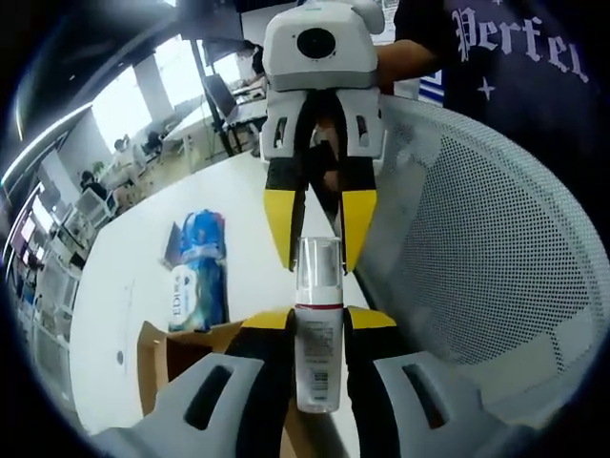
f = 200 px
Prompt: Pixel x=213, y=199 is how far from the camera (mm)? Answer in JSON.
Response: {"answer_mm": 546}

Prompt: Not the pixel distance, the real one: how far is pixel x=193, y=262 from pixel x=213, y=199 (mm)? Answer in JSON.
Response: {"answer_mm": 284}

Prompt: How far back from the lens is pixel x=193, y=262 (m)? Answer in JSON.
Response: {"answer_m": 0.313}

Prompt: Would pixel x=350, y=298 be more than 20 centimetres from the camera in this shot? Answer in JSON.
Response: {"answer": true}

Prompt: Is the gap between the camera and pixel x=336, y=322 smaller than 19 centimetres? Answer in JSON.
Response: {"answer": true}

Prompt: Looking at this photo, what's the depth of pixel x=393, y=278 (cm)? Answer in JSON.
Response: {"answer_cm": 27.0}

